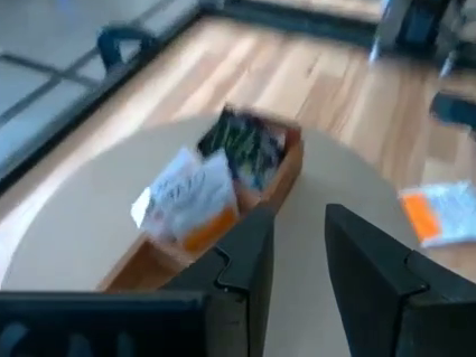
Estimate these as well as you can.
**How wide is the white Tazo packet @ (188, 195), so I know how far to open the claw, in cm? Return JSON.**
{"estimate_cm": 5.8}

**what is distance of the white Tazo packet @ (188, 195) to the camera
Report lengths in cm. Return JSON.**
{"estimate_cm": 29.1}

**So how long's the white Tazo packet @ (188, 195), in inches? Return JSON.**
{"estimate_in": 3.3}

